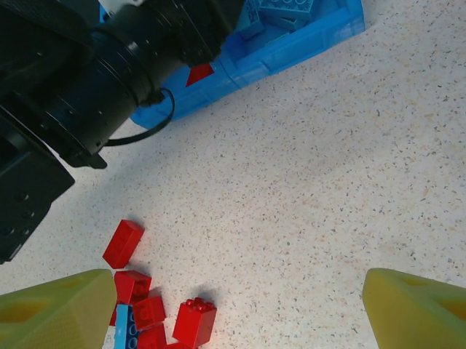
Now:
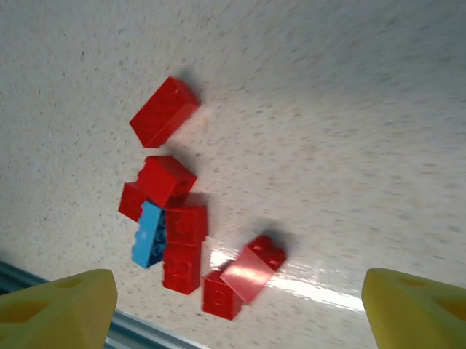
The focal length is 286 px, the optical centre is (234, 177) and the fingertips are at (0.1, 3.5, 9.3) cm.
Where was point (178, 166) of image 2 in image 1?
[137, 274]
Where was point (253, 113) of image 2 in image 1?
[173, 224]
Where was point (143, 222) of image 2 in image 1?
[117, 322]
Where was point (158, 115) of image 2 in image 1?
[119, 245]
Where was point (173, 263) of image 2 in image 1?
[144, 347]
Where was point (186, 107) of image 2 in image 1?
[135, 234]
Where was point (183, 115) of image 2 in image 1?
[135, 240]
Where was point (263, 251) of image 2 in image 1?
[194, 304]
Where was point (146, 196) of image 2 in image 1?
[119, 303]
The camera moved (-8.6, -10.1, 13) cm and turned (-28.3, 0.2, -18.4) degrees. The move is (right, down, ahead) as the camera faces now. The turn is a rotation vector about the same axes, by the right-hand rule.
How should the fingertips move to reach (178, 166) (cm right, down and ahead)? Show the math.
In image 1: (137, 274)
Lens distortion: small
Corrected for the turn = (137, 274) rotated by (28.3, -0.2, 18.4) degrees = (135, 96)
Shift in y = 96 - 166 = -70 px
Pixels from centre = 96 - 177 = -81 px
Depth = (focal length × move down - pixels from centre × move ahead) / shift = (286 × (-10.1) - (-81) × 13) / (-70) = (-2888.6 - (-1053)) / (-70) = -1835.6 / (-70) = 26.2 cm
Right of the camera = (x - centre x) × depth / focal length = (178 - 234) × 26.2 / 286 = -5.1 cm
Down from the camera = (y - centre y) × depth / focal length = (166 - 177) × 26.2 / 286 = -1.0 cm
Offset = (right, down, depth) - fingertips = (-5.1, -1.0, 26.2) - (0.1, 3.5, 9.3) = (-5.2, -4.5, 16.9) cm
Would closing now pinch that exact spot? no
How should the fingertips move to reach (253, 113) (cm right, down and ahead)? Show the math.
In image 1: (173, 224)
Lens distortion: small
Corrected for the turn = (173, 224) rotated by (28.3, -0.2, 18.4) degrees = (180, 57)
Shift in x = 180 - 253 = -73 px
Pixels from centre = 180 - 234 = -54 px
Depth = (focal length × move right - pixels from centre × move ahead) / shift = (286 × (-8.6) - (-54) × 13) / (-73) = (-2459.6 - (-702)) / (-73) = -1757.6 / (-73) = 24.1 cm
Right of the camera = (x - centre x) × depth / focal length = (253 - 234) × 24.1 / 286 = 1.6 cm
Down from the camera = (y - centre y) × depth / focal length = (113 - 177) × 24.1 / 286 = -5.4 cm
Offset = (right, down, depth) - fingertips = (1.6, -5.4, 24.1) - (0.1, 3.5, 9.3) = (1.5, -8.9, 14.8) cm
Would closing now pinch that exact spot? no
